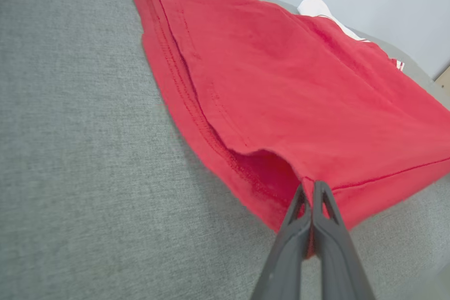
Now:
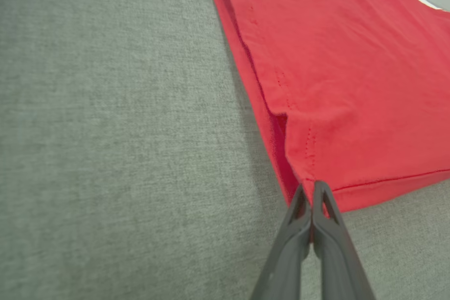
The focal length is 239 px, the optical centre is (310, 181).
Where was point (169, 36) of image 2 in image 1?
[104, 97]
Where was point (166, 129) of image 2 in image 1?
[101, 184]
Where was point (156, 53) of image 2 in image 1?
[91, 114]
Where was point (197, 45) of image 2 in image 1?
[132, 103]
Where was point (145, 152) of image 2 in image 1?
[80, 208]
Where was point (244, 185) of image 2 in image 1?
[176, 228]
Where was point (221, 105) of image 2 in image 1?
[154, 157]
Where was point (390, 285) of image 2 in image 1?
out of view
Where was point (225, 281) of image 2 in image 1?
out of view
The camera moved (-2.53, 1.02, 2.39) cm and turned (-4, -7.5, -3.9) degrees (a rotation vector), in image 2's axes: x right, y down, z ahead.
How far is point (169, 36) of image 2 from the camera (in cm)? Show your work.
Match in image 1: (104, 97)
Lens distortion: too large to triangulate
Depth ≈ 12.8 cm
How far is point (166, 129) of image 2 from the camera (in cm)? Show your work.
Match in image 1: (101, 184)
Lens distortion: too large to triangulate
Depth ≈ 10.8 cm
